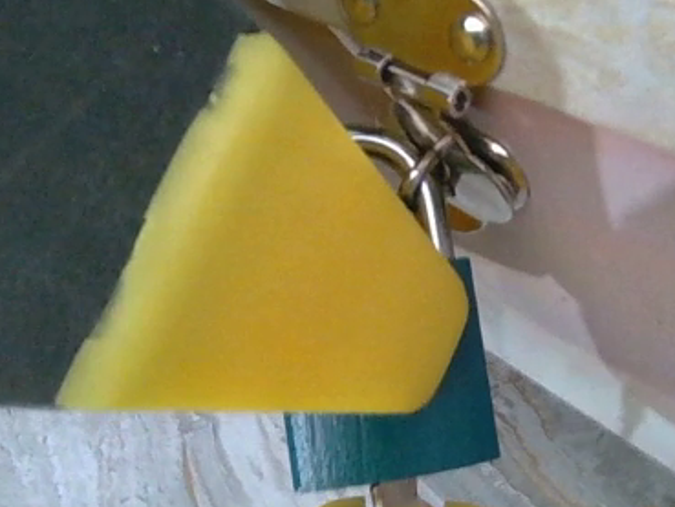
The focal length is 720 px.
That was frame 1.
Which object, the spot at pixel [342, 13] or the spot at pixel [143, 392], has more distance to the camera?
the spot at pixel [342, 13]
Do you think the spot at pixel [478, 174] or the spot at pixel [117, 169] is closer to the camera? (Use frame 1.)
the spot at pixel [117, 169]
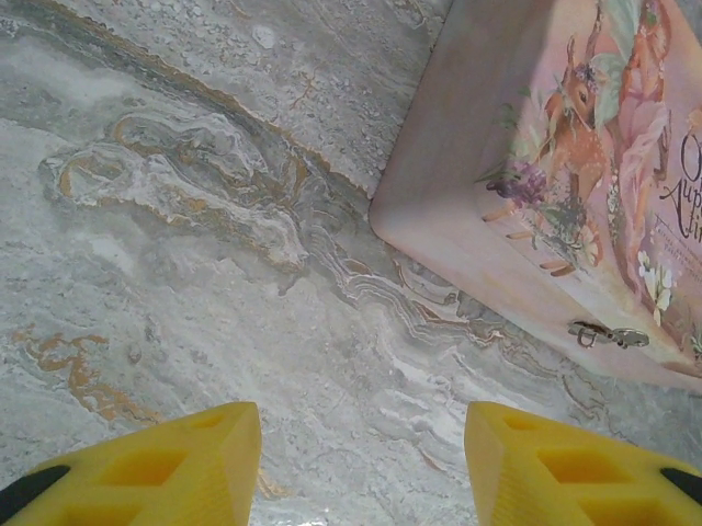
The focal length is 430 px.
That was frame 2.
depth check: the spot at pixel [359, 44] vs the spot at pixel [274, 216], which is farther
the spot at pixel [359, 44]
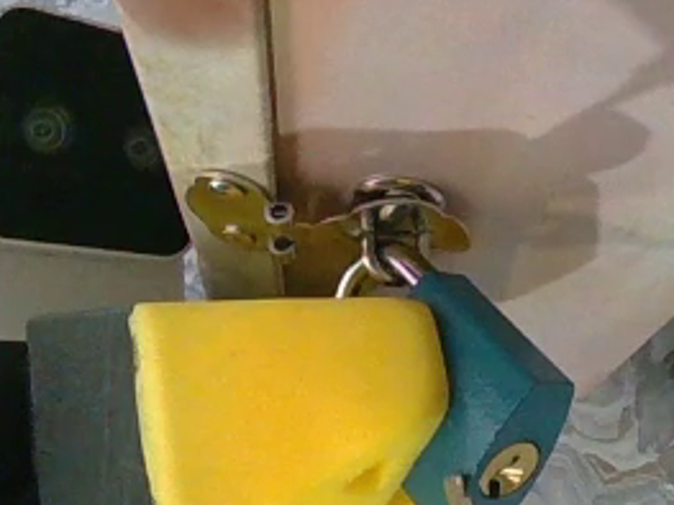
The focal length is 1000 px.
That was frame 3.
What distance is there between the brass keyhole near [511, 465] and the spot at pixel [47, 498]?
about 6.8 cm
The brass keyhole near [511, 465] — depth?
about 11.5 cm
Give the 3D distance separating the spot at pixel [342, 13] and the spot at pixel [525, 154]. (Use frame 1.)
about 2.8 cm
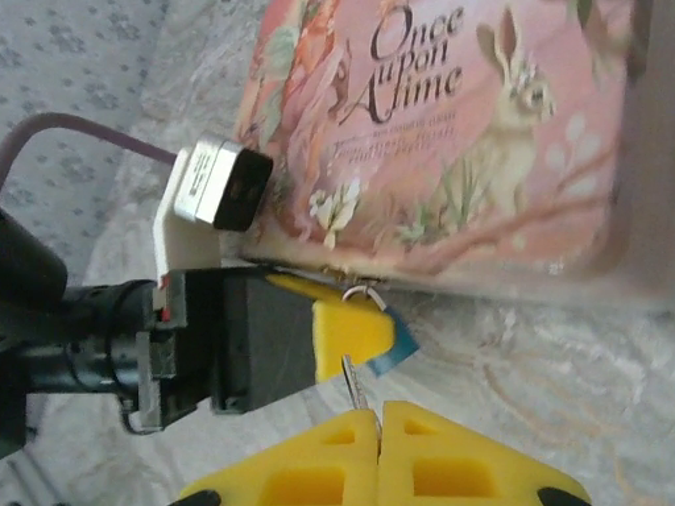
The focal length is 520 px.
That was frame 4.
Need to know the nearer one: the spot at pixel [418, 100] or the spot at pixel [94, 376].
the spot at pixel [418, 100]
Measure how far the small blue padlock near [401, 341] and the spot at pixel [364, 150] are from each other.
about 8.9 cm
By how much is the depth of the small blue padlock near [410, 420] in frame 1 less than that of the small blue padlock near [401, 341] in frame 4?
15.4 cm
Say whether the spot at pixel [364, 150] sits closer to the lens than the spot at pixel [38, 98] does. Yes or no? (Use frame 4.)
yes
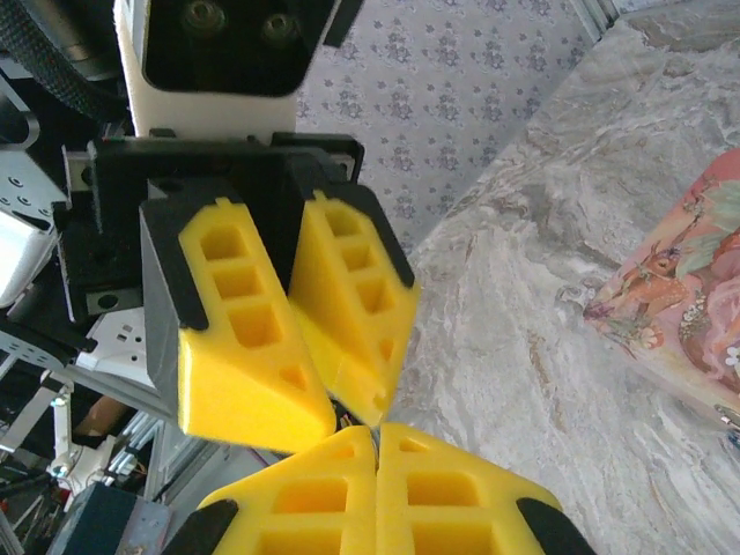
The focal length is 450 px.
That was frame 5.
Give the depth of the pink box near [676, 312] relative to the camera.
about 30.4 cm
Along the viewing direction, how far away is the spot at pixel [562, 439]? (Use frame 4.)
about 22.3 cm
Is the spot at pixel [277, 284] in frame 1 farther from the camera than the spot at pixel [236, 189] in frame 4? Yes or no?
no
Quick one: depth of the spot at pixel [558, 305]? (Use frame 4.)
about 23.8 cm
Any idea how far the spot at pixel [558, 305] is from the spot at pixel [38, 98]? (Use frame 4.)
about 75.6 cm
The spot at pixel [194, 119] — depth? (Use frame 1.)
about 5.9 cm
